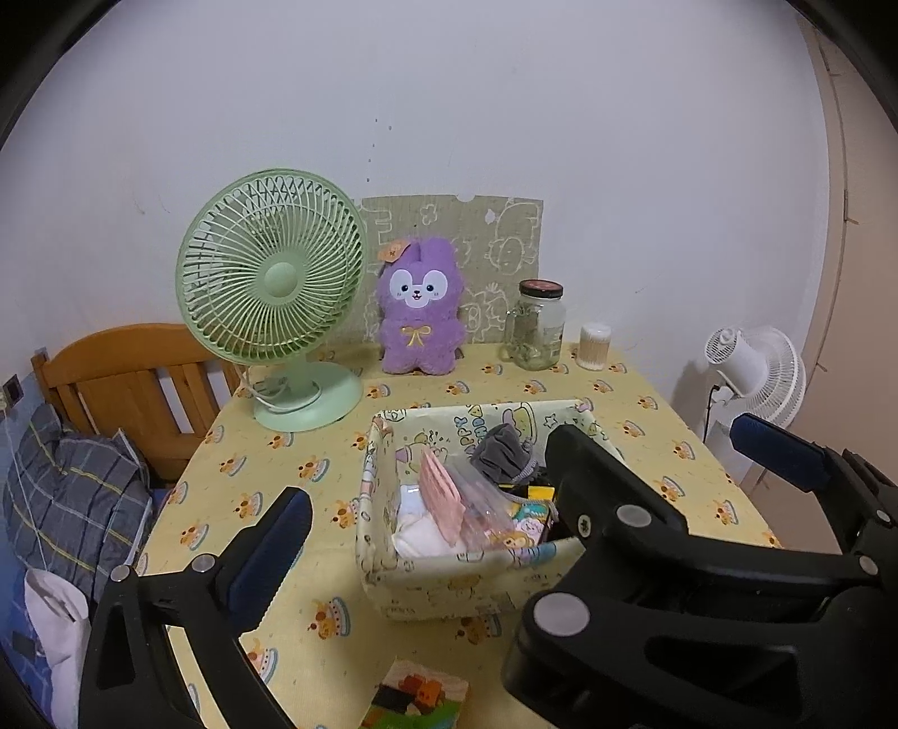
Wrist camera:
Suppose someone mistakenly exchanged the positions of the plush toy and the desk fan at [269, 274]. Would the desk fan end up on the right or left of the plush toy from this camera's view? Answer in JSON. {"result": "right"}
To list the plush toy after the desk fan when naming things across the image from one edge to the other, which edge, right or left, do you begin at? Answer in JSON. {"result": "left"}
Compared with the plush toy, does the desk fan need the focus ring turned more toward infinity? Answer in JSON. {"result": "no"}
